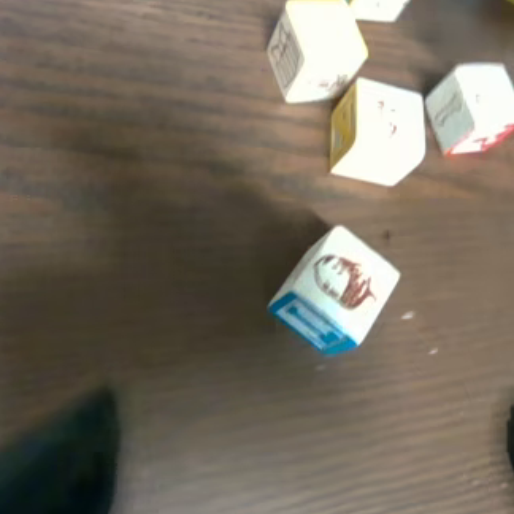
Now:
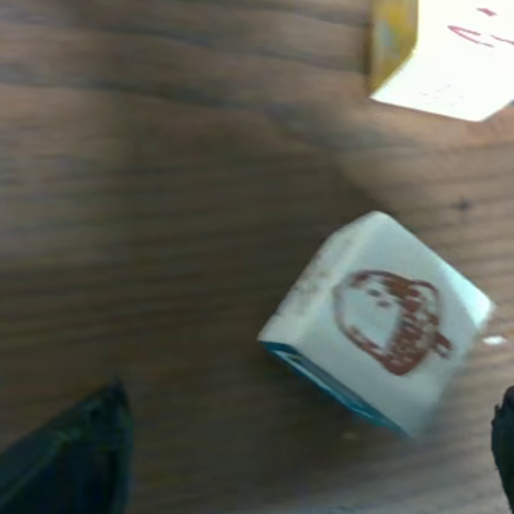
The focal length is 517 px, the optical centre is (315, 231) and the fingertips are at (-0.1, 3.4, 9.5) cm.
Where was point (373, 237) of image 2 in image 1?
[335, 238]
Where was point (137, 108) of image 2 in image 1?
[194, 175]
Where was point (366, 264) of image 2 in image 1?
[331, 251]
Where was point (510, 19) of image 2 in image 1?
[406, 127]
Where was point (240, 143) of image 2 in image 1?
[252, 196]
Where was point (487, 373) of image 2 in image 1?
[405, 335]
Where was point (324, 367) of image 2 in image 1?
[310, 302]
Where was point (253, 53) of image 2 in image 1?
[259, 144]
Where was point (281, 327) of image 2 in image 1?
[284, 289]
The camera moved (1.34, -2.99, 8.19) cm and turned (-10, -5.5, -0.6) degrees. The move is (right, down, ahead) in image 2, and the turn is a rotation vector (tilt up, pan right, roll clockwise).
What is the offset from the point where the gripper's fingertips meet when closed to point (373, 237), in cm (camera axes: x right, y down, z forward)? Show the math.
In image 1: (335, 238)
Lens distortion: small
Without the rotation = (335, 238) rotated by (10, 5.5, 0.6) degrees = (386, 147)
Parallax in y = 147 − 237 = -90 px
Pixels from centre = 147 − 231 = -84 px
Depth = (focal length × move down − pixels from centre × move ahead) / parallax = (517 × (-2.99) − (-84) × 8.19) / (-90) = (-1545.83 − (-687.96)) / (-90) = -857.87 / (-90) = 9.5 cm
Right of the camera = (x − centre x) × depth / focal length = (373 − 315) × 9.5 / 517 = 1.1 cm
Down from the camera = (y − centre y) × depth / focal length = (237 − 231) × 9.5 / 517 = 0.1 cm
Offset = (right, down, depth) − fingertips = (1.1, 0.1, 9.5) − (-0.1, 3.4, 9.5) = (1.2, -3.3, 0.0) cm
Between the fingers? no
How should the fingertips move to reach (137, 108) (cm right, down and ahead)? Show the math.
In image 1: (194, 175)
Lens distortion: small
Without the rotation = (194, 175) rotated by (10, 5.5, 0.6) degrees = (243, 82)
Parallax in x = 243 − 137 = 106 px
Pixels from centre = 243 − 315 = -72 px
Depth = (focal length × move right − pixels from centre × move ahead) / parallax = (517 × 1.34 − (-72) × 8.19) / 106 = (692.78 − (-589.68)) / 106 = 1282.46 / 106 = 12.1 cm
Right of the camera = (x − centre x) × depth / focal length = (137 − 315) × 12.1 / 517 = -4.2 cm
Down from the camera = (y − centre y) × depth / focal length = (108 − 231) × 12.1 / 517 = -2.9 cm
Offset = (right, down, depth) − fingertips = (-4.2, -2.9, 12.1) − (-0.1, 3.4, 9.5) = (-4.1, -6.3, 2.6) cm
Between the fingers? no
